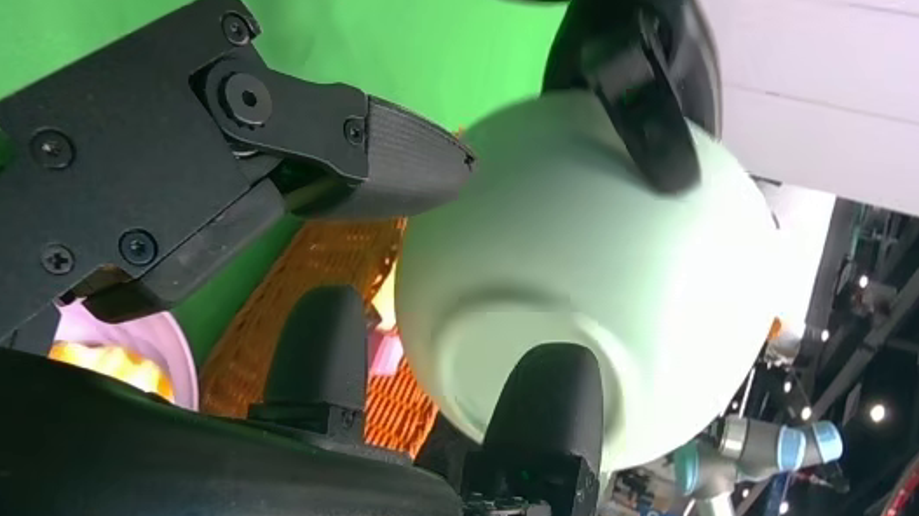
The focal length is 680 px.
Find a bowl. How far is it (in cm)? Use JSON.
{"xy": [599, 297], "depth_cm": 27.4}
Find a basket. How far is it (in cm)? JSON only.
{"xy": [306, 260], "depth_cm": 46.3}
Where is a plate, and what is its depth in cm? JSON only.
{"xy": [166, 340], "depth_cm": 36.0}
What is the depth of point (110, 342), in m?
0.331
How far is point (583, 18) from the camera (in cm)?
32.2
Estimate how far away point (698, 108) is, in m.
0.325
